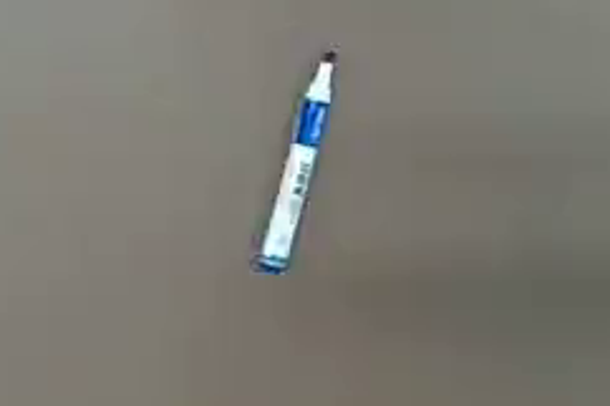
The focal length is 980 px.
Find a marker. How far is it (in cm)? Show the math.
Pixel: (298, 172)
Endpoints: (270, 271), (330, 52)
Apparent size = √((330 − 270)² + (271 − 52)²) = 227 px
Actual size ≈ 13.7 cm
Depth = focal length × actual size / apparent size = 980 × 13.7 / 227 = 59.1 cm
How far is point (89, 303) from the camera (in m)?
0.614
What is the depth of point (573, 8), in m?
0.580
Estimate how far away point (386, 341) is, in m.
0.611
